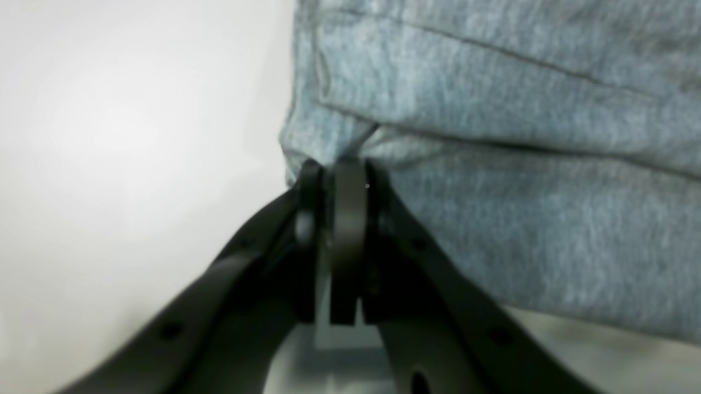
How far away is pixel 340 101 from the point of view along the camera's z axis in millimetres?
119

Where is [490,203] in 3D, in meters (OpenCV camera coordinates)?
(0.046, 0.002, 0.127)

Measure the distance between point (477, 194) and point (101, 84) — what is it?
123mm

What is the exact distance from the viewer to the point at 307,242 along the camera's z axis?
92 mm

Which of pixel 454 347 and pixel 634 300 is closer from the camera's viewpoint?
pixel 454 347

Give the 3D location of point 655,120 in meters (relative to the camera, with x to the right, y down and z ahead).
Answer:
(0.103, -0.026, 0.131)

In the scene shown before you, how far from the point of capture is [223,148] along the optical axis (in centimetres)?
12.5

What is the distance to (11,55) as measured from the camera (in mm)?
112

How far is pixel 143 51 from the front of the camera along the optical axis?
0.381 feet

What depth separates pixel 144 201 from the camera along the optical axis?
12.5 cm

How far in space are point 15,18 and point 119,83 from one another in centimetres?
3.3

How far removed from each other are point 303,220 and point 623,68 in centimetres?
11.8

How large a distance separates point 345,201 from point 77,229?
0.308 feet

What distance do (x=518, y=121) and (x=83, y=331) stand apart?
0.163 meters

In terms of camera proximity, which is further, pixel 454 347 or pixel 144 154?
pixel 144 154

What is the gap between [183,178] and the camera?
0.125 m

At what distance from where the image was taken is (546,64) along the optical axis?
0.125 metres

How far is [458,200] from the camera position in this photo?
0.410ft

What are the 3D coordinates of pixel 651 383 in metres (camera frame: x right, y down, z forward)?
(0.122, 0.076, 0.154)
